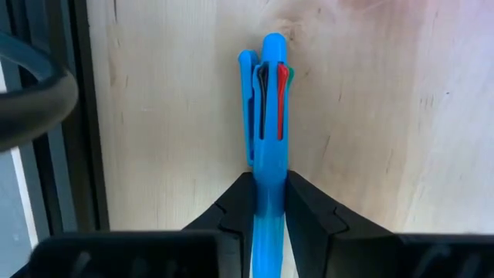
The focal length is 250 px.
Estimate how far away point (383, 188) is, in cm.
11.0
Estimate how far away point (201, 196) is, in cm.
11.7
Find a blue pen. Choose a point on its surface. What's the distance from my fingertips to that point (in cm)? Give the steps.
Where the fingertips would meet: at (271, 185), depth ≈ 11.0 cm
Blue pen: at (266, 146), depth ≈ 9.0 cm
Forward = object depth - fingertip depth = 9.0 - 11.0 = -2.0 cm
Right of the fingertips ≈ -0.4 cm
Down from the fingertips ≈ -1.7 cm
Straight-line distance = √(forward² + right² + down²) = √((-2.0)² + (-0.4)² + (-1.7)²) = 2.7 cm
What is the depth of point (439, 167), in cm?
10.5
